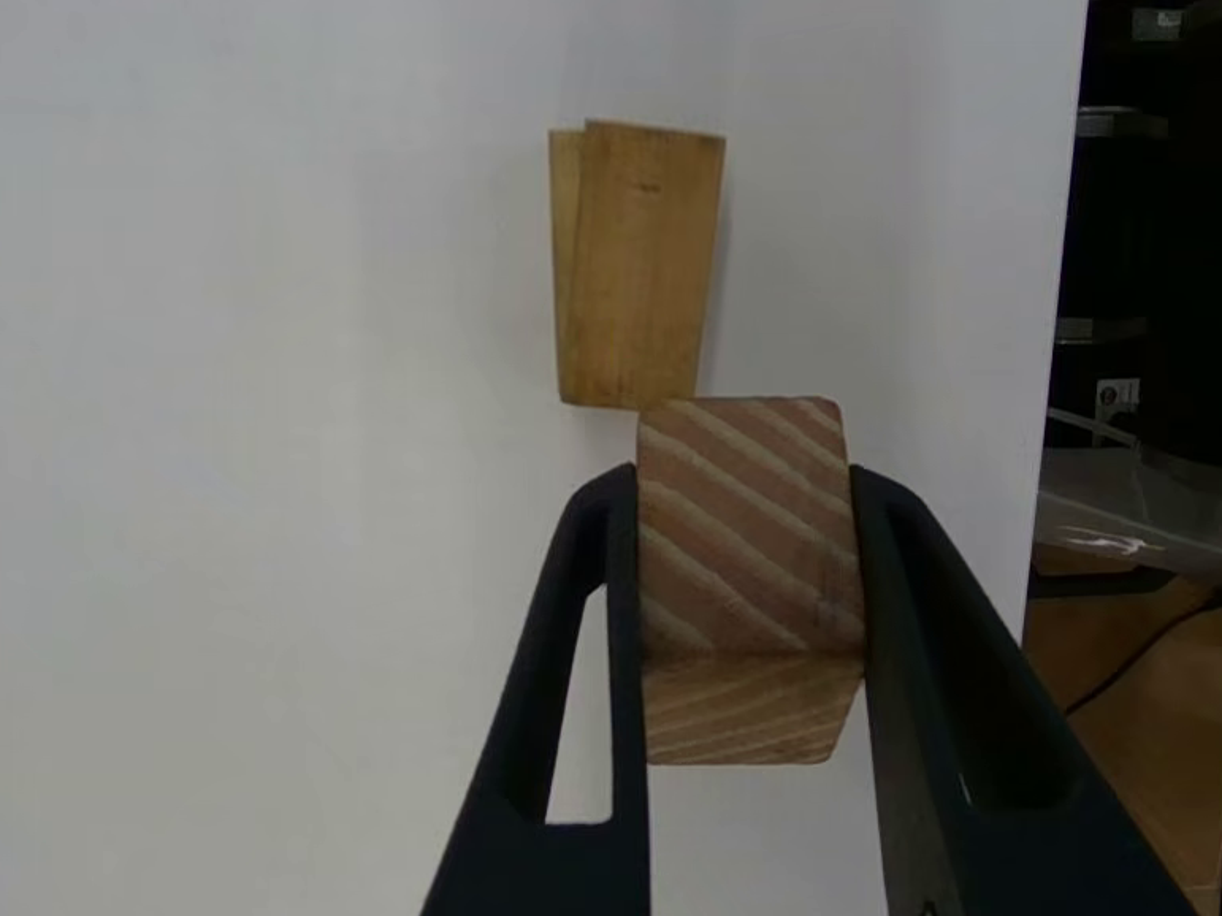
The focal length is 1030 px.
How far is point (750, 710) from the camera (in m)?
0.118
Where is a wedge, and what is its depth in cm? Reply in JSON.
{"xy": [747, 582], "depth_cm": 11.1}
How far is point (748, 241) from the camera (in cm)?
25.9
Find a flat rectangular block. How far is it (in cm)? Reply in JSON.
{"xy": [631, 262], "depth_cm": 22.6}
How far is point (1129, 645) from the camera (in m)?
1.074
